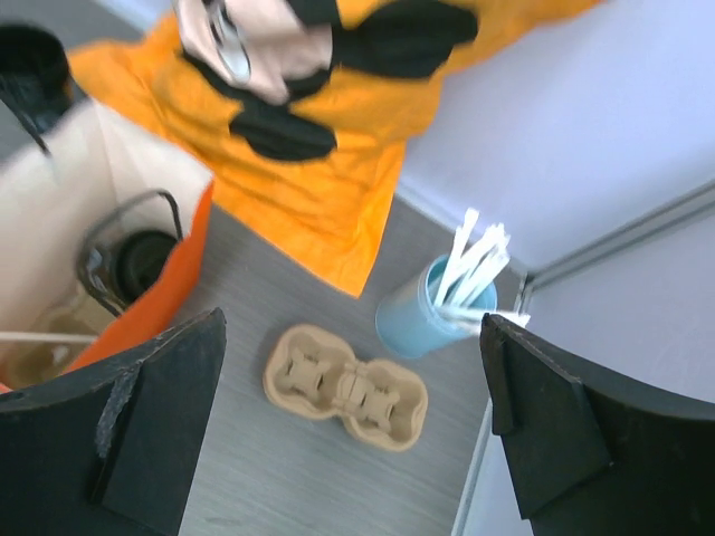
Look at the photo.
Distance between end-effector fingertips and the bag located at (85,211) in cm? Tell me briefly.
Answer:
39.8 cm.
